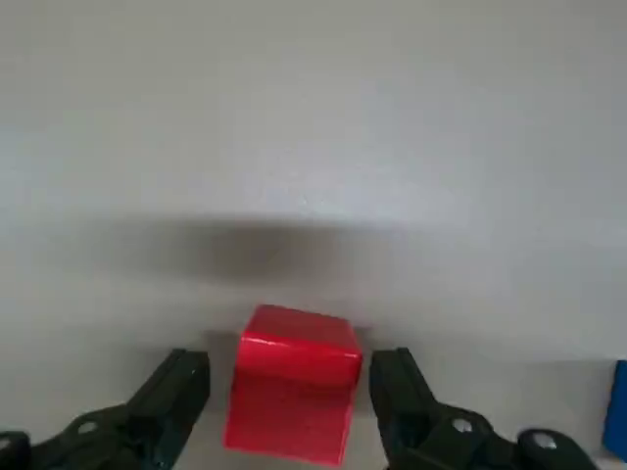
Please give distance of the red block at (295, 387) from the point at (361, 145).
a) 11.7 centimetres b) 21.2 centimetres
a
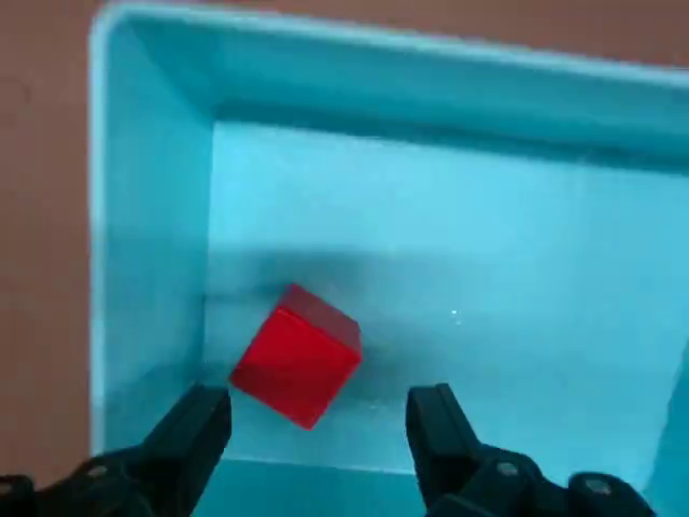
Please give distance of the point at (560, 369) from the red block at (296, 353).
a) 32.3 centimetres b) 17.1 centimetres c) 61.1 centimetres
b
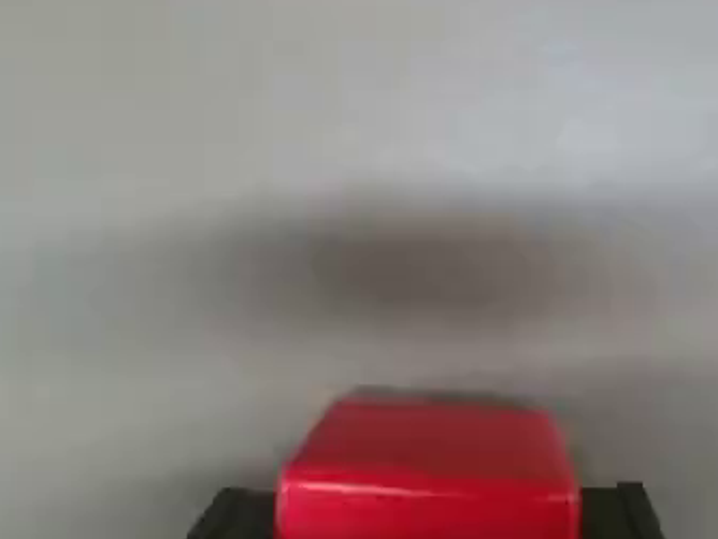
Please give distance of the point at (69, 76) from the point at (656, 52).
a) 71.4 centimetres b) 23.6 centimetres c) 13.5 centimetres d) 41.0 centimetres
c
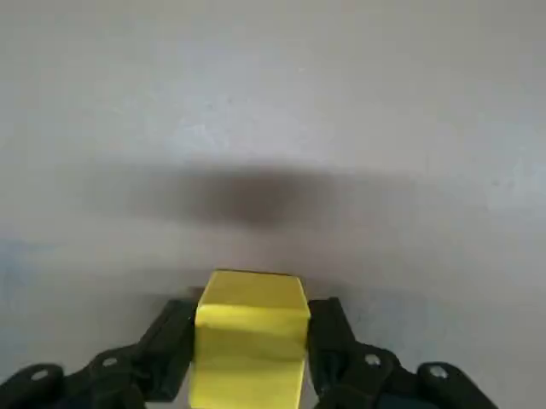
Please give distance of the yellow block at (251, 336) from the point at (493, 103).
a) 12.4 centimetres b) 17.5 centimetres
b
